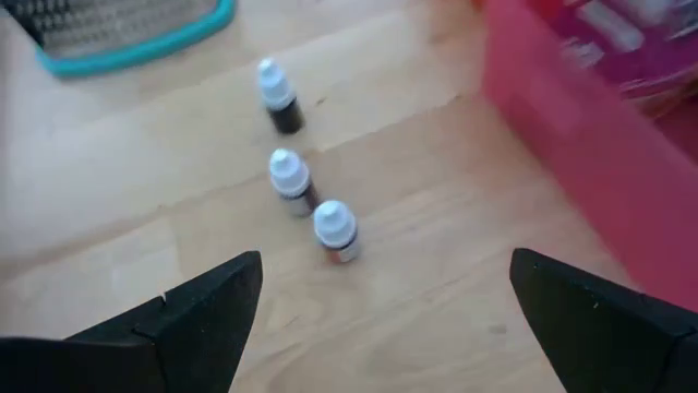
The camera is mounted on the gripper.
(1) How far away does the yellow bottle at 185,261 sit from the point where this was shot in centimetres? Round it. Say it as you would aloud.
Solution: No yellow bottle visible.
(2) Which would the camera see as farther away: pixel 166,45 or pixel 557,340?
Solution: Pixel 166,45.
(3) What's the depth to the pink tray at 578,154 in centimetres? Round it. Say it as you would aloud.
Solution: Sixteen centimetres.
